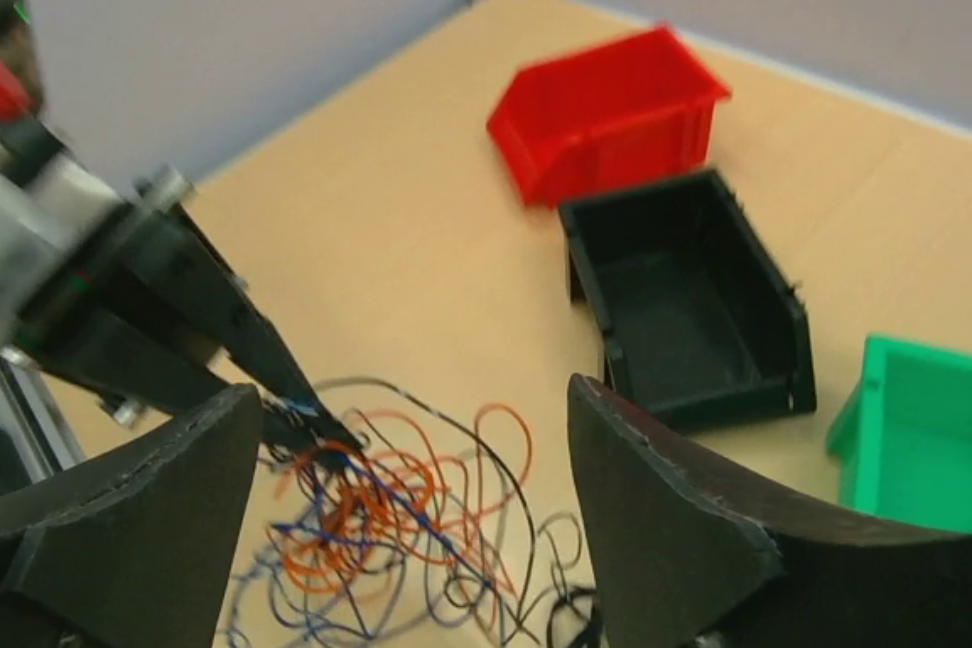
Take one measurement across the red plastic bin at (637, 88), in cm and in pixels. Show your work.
Actual size ~ 19.0 cm
Edges: (499, 151), (720, 84)
Apparent size = sqrt((720 - 499)**2 + (151 - 84)**2) = 231 px
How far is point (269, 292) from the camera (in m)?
0.597
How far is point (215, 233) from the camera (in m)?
0.663
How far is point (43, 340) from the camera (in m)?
0.202
